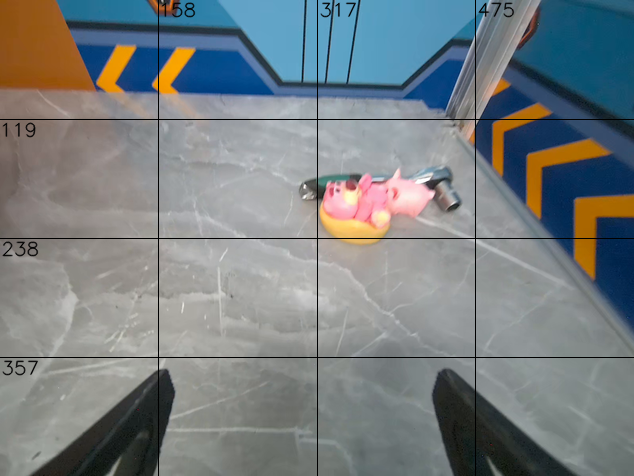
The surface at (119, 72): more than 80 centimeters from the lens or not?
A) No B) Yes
A

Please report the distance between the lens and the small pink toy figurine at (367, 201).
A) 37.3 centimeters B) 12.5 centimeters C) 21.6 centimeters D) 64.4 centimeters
C

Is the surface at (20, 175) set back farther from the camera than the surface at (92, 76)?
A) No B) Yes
A

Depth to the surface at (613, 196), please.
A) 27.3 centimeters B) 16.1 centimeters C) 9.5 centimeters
A

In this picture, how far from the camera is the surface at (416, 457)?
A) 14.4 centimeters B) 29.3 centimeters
A

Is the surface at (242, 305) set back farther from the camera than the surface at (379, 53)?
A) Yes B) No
B

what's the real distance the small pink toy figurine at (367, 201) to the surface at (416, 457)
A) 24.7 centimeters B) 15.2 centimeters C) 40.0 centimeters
B

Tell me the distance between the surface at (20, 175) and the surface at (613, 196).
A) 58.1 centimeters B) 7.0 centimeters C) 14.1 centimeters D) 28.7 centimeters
A

